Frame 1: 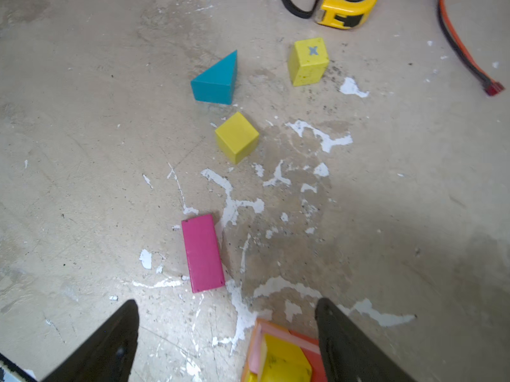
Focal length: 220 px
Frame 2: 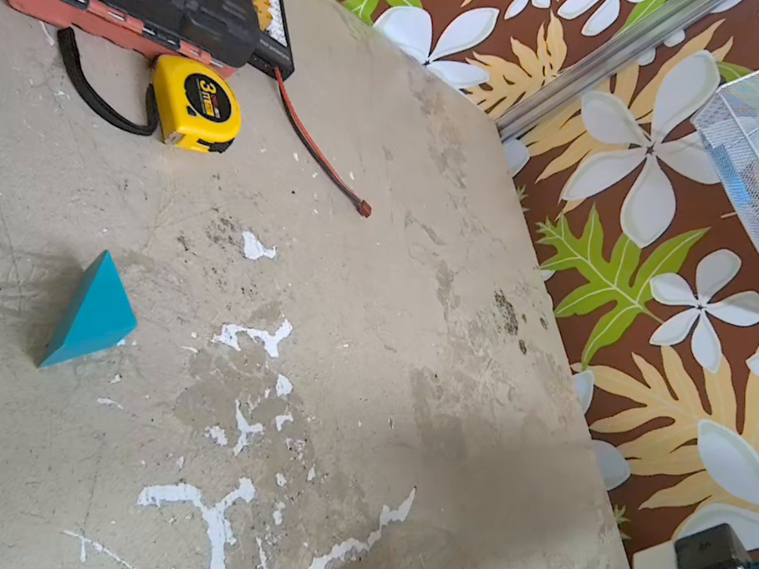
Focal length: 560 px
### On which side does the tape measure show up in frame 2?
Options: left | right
left

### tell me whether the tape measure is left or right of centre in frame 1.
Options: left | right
right

